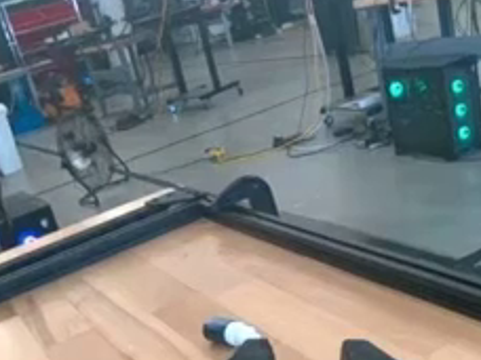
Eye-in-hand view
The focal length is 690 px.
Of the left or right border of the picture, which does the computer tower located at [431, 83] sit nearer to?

right

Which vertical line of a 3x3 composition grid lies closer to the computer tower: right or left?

right

